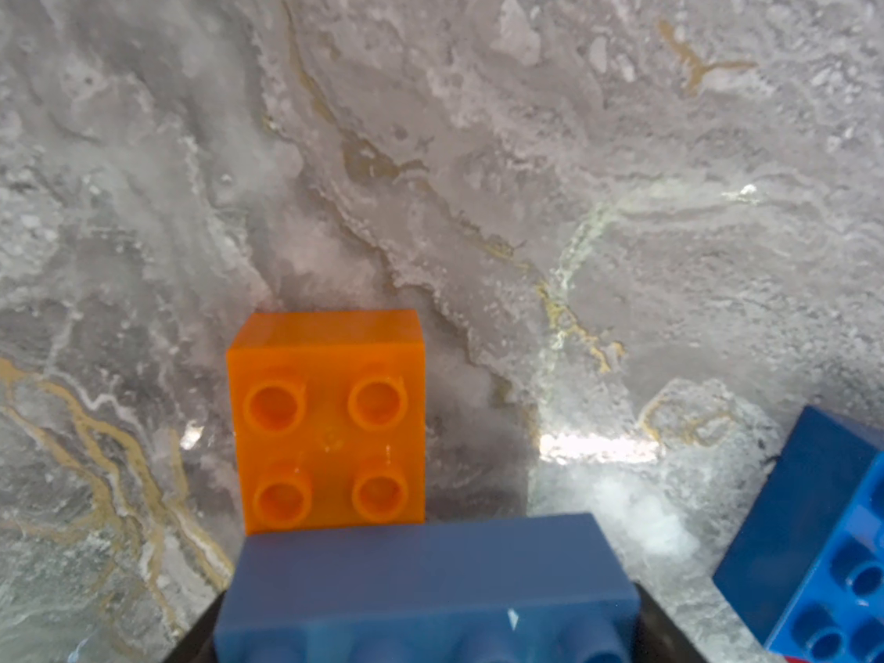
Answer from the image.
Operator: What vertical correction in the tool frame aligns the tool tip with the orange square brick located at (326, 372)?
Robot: Up: 1.6 in
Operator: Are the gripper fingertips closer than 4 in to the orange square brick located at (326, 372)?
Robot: Yes
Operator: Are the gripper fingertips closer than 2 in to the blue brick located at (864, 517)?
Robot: No
